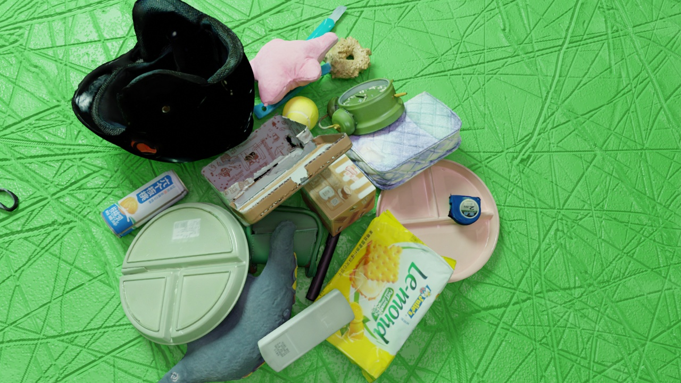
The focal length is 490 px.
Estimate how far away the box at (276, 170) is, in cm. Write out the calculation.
Opposite edges: (237, 217), (344, 134)
Physical size ~ 20.8 cm
Size in pixels = sqrt((344 - 237)**2 + (217 - 134)**2) = 135 px
Distance from the camera = focal length * physical size / size in pixels = 490 * 20.8 / 135 = 75.5 cm
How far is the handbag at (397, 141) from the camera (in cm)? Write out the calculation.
Opposite edges: (362, 172), (456, 113)
Physical size ~ 19.8 cm
Size in pixels = sqrt((456 - 362)**2 + (172 - 113)**2) = 111 px
Distance from the camera = focal length * physical size / size in pixels = 490 * 19.8 / 111 = 87.4 cm
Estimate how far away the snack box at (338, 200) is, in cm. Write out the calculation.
Opposite edges: (315, 212), (364, 173)
Physical size ~ 10.7 cm
Size in pixels = sqrt((364 - 315)**2 + (212 - 173)**2) = 63 px
Distance from the camera = focal length * physical size / size in pixels = 490 * 10.7 / 63 = 83.2 cm
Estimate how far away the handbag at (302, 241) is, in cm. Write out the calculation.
Opposite edges: (245, 232), (324, 232)
Physical size ~ 13.3 cm
Size in pixels = 324 - 245 = 79 px
Distance from the camera = focal length * physical size / size in pixels = 490 * 13.3 / 79 = 82.5 cm
